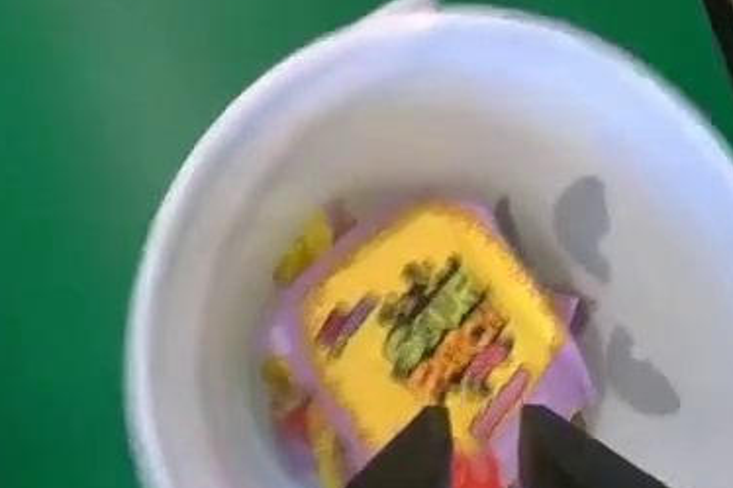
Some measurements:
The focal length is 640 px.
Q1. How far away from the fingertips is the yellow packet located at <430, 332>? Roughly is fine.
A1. about 3 in

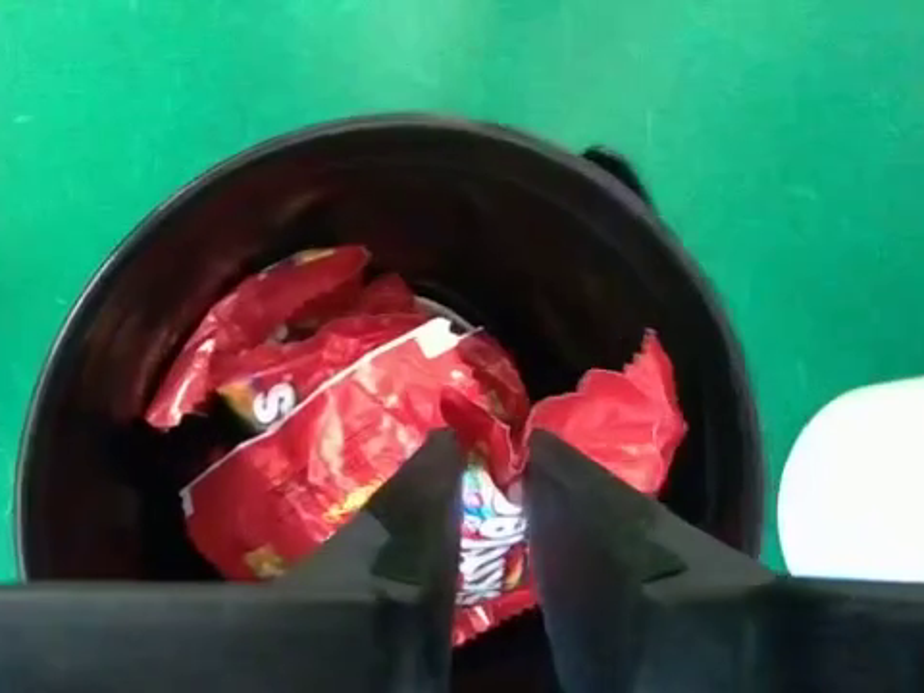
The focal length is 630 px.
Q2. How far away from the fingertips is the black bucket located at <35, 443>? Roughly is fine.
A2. about 3 in

